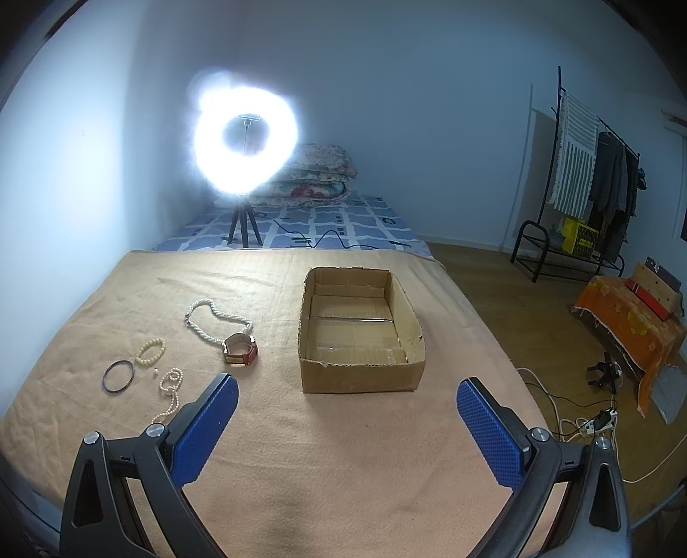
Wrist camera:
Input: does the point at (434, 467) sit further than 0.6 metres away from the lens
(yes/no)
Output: No
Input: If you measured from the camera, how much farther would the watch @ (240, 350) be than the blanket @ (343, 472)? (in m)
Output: Roughly 0.148 metres
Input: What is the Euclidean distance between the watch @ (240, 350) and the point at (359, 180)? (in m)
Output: Roughly 1.570 metres
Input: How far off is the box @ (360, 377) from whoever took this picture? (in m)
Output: Roughly 0.323 metres
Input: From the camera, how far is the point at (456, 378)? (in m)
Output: Roughly 0.382 metres
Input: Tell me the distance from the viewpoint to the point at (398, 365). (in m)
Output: Roughly 0.315 metres
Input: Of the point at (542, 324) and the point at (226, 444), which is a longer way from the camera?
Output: The point at (542, 324)
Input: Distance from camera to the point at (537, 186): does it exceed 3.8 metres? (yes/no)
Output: No
